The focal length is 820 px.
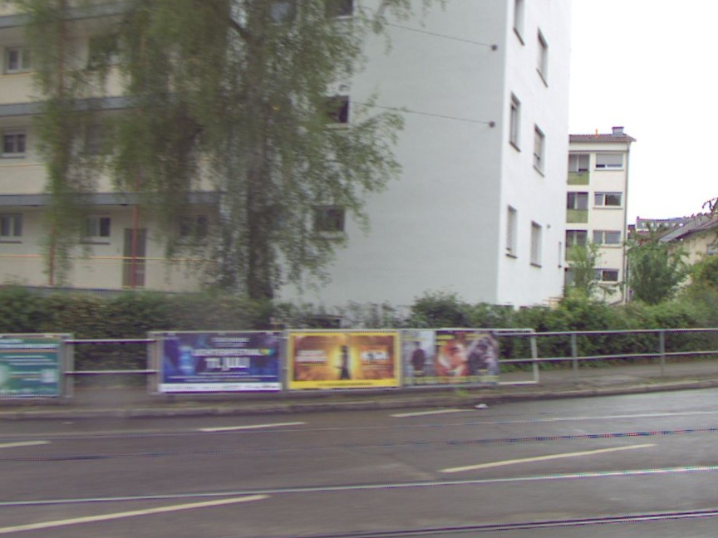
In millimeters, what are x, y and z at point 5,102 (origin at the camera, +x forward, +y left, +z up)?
(25800, 11204, 5066)

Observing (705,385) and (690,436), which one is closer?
(690,436)

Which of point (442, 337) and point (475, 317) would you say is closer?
point (442, 337)

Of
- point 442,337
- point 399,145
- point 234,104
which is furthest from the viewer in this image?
point 399,145

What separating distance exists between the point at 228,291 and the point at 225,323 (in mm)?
2043

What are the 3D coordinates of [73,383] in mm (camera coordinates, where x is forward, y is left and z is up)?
(13185, 4645, -1782)

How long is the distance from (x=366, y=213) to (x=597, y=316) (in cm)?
630

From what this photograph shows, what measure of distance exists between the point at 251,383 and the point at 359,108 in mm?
10429

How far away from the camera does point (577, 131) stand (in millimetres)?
61772

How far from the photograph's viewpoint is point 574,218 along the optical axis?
6196 centimetres

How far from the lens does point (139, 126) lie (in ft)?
53.4

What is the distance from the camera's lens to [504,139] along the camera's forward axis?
20756 millimetres

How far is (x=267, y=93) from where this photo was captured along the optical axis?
15.1 meters

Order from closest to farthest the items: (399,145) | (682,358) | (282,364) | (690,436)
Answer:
1. (690,436)
2. (282,364)
3. (682,358)
4. (399,145)

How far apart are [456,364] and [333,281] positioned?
26.5ft

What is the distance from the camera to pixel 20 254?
27.1 m

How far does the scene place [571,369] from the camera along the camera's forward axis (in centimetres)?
1474

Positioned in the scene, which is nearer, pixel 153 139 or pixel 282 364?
pixel 282 364

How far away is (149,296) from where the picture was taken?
550 inches

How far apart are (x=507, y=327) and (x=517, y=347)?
527mm

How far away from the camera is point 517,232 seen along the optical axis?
74.9 ft

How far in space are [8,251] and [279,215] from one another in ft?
54.0

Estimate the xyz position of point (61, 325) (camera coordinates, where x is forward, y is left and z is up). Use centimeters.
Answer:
(1220, 448, -82)
